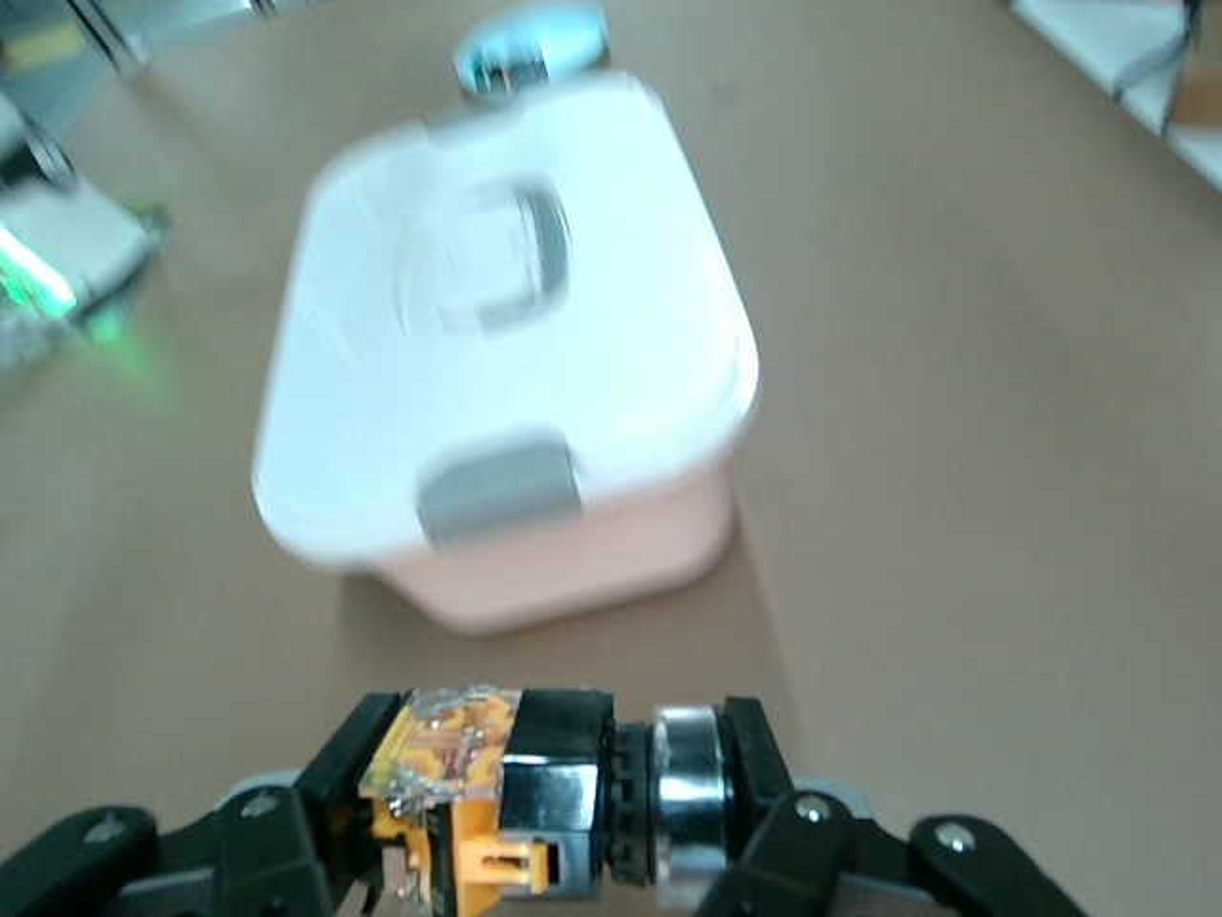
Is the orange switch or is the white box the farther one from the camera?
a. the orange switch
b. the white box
b. the white box
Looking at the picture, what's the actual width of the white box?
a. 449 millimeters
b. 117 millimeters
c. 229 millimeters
c. 229 millimeters
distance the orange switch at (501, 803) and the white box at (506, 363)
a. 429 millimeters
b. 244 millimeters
b. 244 millimeters
